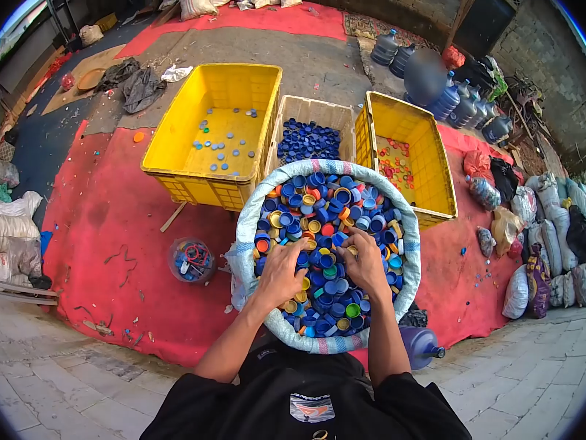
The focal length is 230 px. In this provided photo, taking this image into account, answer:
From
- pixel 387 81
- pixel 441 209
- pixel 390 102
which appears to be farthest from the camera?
pixel 387 81

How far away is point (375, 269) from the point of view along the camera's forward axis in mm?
385

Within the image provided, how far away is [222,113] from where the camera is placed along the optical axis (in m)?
1.09

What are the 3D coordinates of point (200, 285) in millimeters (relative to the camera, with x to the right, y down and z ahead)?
(-600, 422, 1323)

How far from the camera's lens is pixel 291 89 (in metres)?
1.85

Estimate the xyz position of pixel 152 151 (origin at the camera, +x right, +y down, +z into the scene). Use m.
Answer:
(-0.507, -0.248, 0.667)

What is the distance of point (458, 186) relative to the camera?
1.79 m

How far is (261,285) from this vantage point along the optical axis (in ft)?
1.28

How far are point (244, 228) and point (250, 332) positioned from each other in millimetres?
217

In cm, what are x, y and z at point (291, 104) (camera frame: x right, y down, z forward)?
(-0.4, -56.9, 101.1)

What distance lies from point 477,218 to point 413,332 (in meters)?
1.44

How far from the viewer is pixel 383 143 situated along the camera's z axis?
1248mm

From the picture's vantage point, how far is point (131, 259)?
1.26m

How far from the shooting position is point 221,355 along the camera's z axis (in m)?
0.33

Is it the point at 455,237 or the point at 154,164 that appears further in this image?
the point at 455,237

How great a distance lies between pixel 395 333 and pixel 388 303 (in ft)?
0.21

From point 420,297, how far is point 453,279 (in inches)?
14.23

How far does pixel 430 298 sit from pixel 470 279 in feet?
1.77

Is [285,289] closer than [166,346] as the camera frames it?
Yes

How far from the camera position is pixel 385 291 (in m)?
0.37

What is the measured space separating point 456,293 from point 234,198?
181.4cm

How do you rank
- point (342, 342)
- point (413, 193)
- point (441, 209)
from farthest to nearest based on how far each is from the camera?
point (413, 193) > point (441, 209) > point (342, 342)

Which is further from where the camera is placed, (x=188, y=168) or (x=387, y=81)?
(x=387, y=81)
